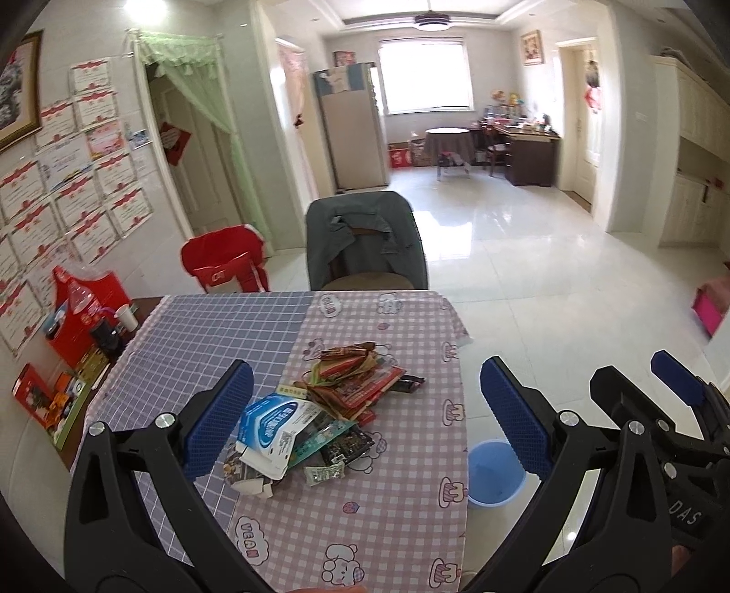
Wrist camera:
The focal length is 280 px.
**Question:** i need the depth for the spot at (287, 148)
Measure in m.
**Answer:** It's 2.08 m away.

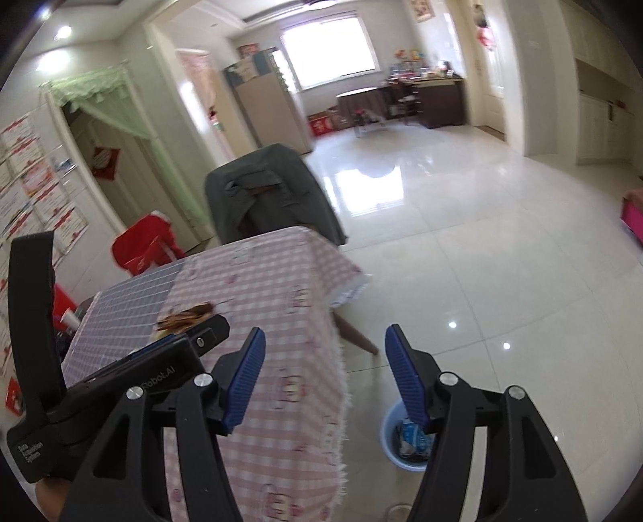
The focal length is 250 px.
**Question:** i need the depth for the spot at (461, 144)
Measure in m.
**Answer:** It's 2.24 m away.

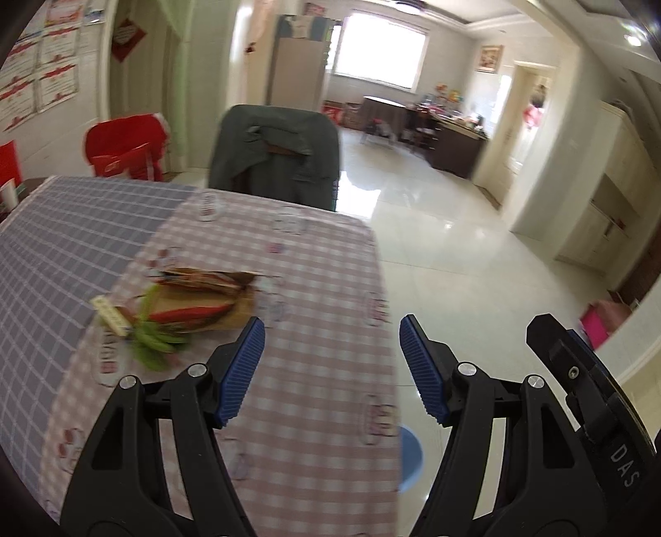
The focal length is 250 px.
**Question:** i need the depth for the spot at (129, 318)
Measure in m.
**Answer:** It's 0.21 m away.

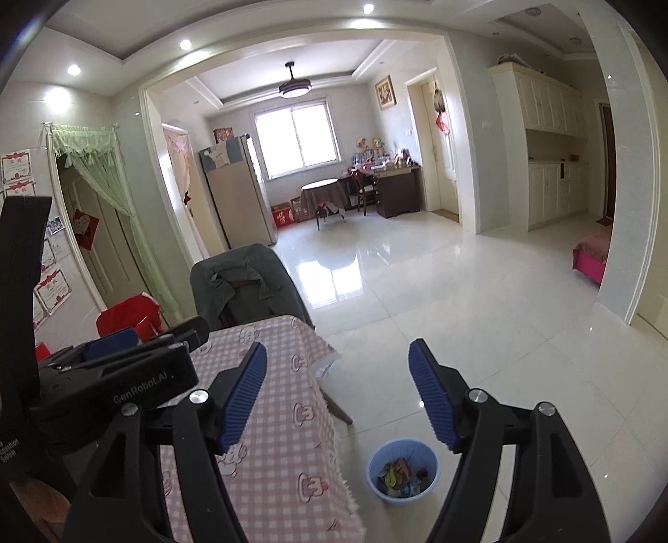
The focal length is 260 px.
**Question:** i need the depth for the spot at (456, 164)
Measure in m.
**Answer:** It's 2.62 m away.

